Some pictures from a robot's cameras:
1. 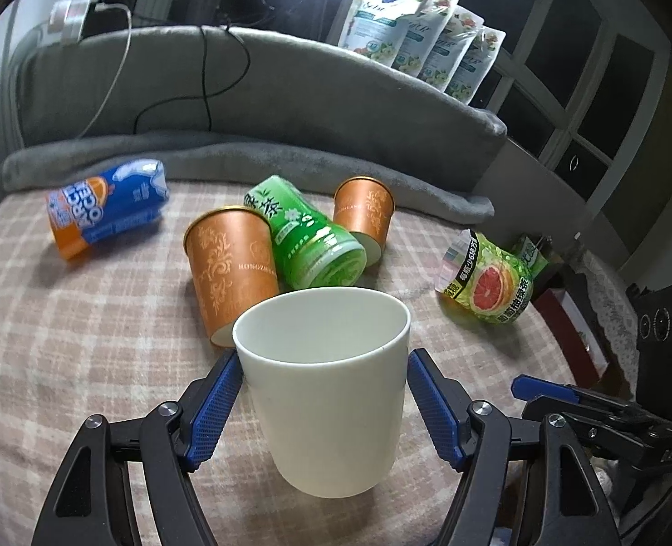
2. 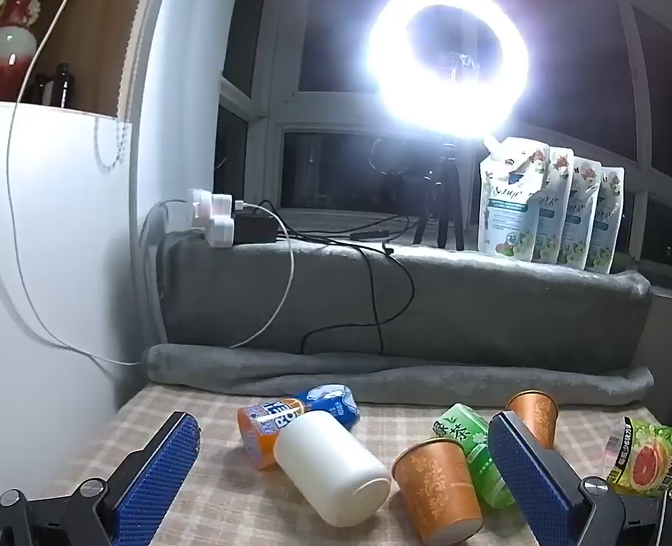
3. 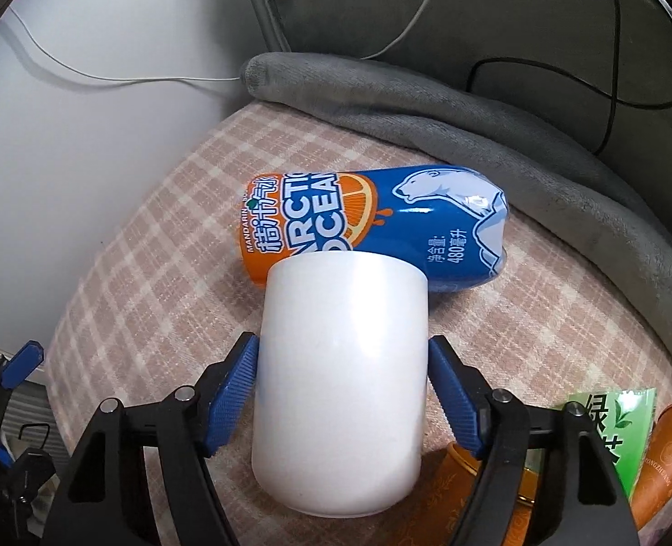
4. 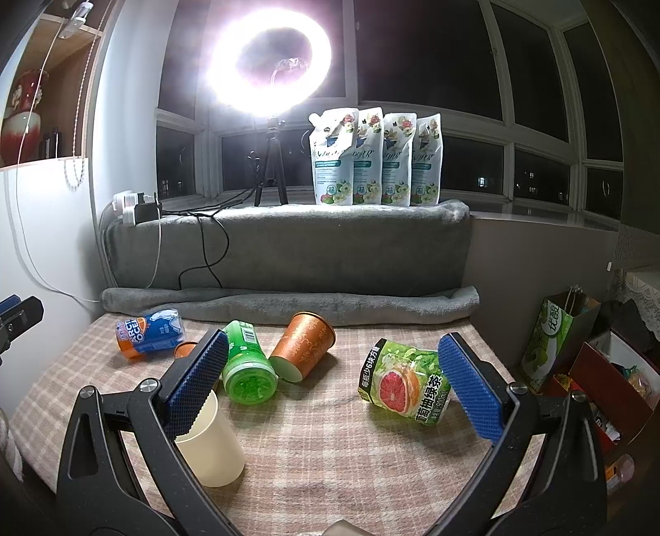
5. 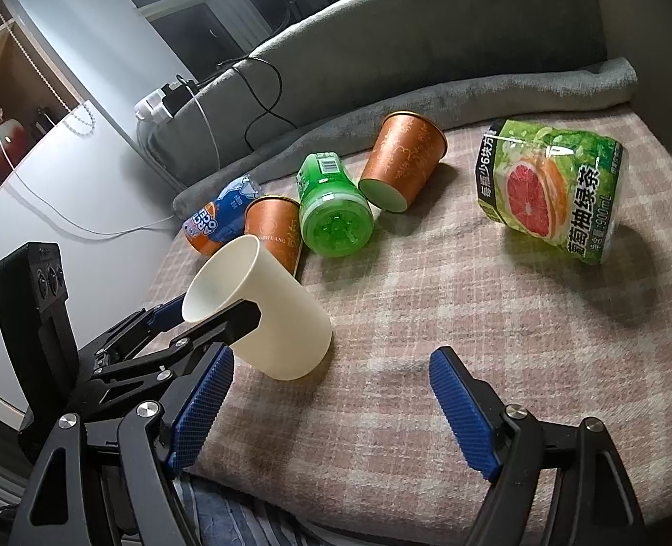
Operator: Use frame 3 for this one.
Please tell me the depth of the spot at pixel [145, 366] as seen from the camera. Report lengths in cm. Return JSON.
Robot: {"estimate_cm": 16.2}
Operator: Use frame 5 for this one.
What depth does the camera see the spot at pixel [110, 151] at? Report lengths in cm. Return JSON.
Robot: {"estimate_cm": 49.7}
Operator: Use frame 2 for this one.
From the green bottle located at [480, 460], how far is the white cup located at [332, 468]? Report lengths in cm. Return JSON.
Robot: {"estimate_cm": 14.2}
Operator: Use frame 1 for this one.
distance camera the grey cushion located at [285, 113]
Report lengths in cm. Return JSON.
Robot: {"estimate_cm": 32.0}
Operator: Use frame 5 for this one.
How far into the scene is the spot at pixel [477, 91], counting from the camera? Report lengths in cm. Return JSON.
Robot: {"estimate_cm": 27.3}
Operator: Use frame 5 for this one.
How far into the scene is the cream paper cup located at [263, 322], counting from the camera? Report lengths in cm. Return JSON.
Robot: {"estimate_cm": 18.0}
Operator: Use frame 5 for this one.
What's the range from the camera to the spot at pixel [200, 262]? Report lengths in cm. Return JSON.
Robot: {"estimate_cm": 44.1}
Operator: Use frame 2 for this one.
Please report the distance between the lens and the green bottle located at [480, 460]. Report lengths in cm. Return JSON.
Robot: {"estimate_cm": 26.4}
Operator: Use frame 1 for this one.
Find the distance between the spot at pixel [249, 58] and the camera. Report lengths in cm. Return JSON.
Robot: {"estimate_cm": 24.9}
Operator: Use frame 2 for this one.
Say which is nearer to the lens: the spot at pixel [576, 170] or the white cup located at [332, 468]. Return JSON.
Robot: {"estimate": "white cup located at [332, 468]"}
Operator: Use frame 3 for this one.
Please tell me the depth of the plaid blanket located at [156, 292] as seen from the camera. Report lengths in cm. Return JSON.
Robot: {"estimate_cm": 18.7}
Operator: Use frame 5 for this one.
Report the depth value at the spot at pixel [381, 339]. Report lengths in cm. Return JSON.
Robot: {"estimate_cm": 21.5}
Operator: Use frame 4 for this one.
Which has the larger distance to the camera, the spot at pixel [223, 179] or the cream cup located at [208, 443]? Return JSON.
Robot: {"estimate": "spot at pixel [223, 179]"}
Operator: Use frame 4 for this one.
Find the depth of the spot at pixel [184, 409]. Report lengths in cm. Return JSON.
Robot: {"estimate_cm": 6.5}
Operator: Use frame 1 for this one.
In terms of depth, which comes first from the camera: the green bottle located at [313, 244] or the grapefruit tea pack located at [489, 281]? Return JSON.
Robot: {"estimate": "green bottle"}
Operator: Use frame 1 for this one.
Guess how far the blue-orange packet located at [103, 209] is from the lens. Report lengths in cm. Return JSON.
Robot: {"estimate_cm": 17.1}
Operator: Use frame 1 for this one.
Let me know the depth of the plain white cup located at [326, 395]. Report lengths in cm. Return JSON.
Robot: {"estimate_cm": 8.4}
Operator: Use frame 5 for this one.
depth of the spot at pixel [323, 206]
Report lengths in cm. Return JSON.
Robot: {"estimate_cm": 24.6}
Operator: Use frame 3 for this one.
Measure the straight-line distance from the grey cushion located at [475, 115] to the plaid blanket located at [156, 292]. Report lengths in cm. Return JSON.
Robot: {"estimate_cm": 27.0}
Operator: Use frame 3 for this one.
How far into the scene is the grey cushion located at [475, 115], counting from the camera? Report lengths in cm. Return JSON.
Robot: {"estimate_cm": 15.5}
